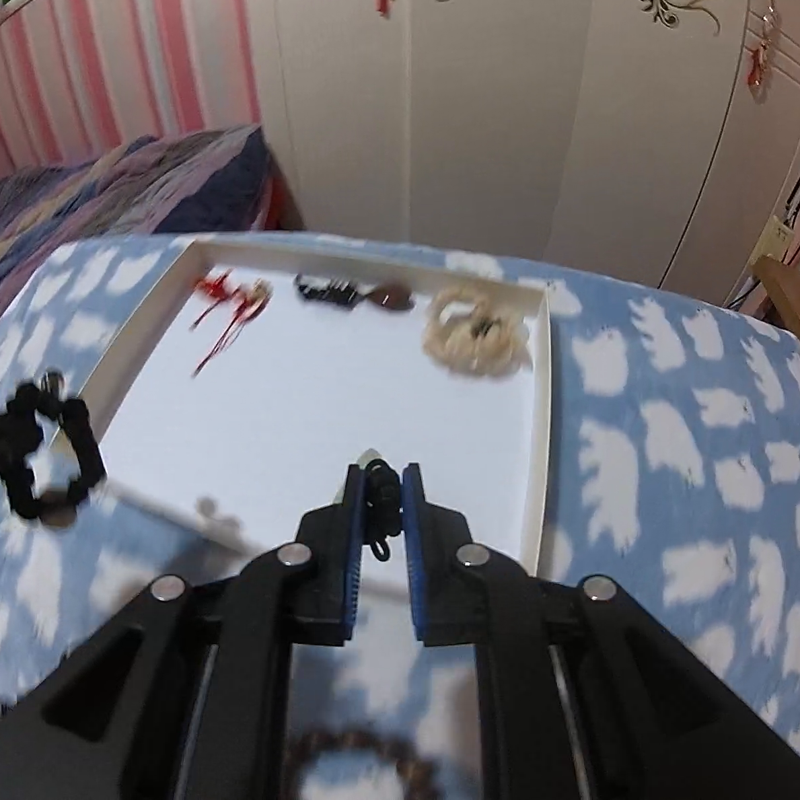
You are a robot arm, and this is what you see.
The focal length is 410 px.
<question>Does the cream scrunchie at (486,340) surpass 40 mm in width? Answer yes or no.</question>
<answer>yes</answer>
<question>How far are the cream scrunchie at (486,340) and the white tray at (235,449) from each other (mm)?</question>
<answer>around 193 mm</answer>
